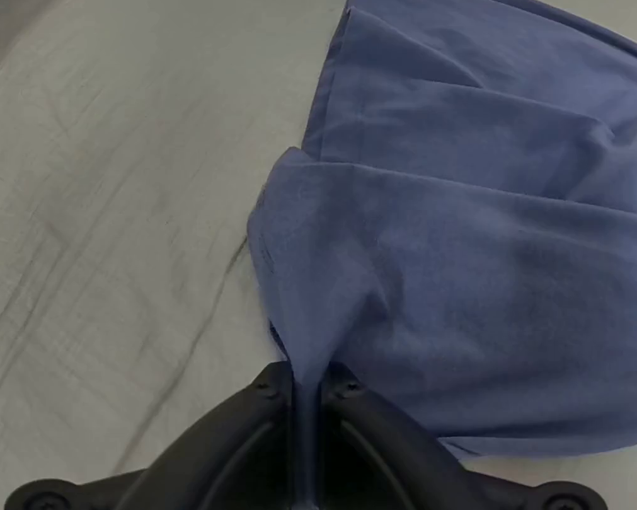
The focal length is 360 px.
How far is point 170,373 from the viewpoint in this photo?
12.0 cm

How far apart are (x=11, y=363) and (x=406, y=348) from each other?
16.3 centimetres

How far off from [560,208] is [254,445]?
15.5 centimetres

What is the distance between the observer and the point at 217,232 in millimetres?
146

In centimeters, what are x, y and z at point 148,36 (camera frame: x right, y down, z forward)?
(-12.2, -15.3, 20.4)

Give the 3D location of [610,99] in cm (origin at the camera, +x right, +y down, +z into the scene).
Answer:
(22.1, -10.7, 19.2)

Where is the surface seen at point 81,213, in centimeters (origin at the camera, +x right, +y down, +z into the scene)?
(-11.2, -1.7, 14.5)

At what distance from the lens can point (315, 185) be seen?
14.8 centimetres

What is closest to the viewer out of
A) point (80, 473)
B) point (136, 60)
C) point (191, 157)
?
point (80, 473)

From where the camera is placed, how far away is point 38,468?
0.320 feet

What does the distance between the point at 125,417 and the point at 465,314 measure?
0.433ft

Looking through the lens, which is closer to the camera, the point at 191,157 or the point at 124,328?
the point at 124,328

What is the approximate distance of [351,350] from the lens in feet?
0.41

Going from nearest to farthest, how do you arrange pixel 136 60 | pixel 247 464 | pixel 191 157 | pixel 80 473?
pixel 247 464, pixel 80 473, pixel 191 157, pixel 136 60

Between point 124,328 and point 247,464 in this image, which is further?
point 124,328

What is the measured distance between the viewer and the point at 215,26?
0.21 meters

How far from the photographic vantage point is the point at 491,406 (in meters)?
0.12

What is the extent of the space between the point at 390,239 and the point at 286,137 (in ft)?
0.24

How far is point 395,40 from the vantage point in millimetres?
189

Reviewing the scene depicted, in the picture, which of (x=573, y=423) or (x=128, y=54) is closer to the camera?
(x=573, y=423)

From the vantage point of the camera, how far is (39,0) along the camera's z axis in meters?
0.25

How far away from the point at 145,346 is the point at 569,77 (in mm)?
304

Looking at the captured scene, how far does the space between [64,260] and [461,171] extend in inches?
7.37
